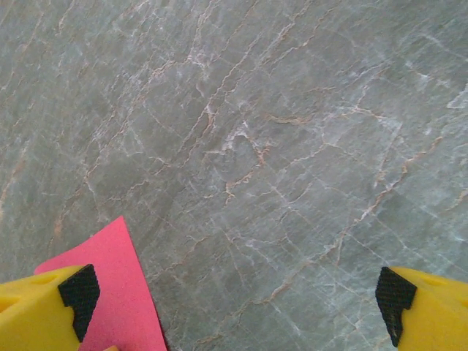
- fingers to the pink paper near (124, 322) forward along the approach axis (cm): 8.3
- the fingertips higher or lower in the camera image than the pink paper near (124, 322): higher
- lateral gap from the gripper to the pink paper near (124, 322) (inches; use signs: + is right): -3.5
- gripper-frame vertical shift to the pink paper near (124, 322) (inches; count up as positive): -5.3
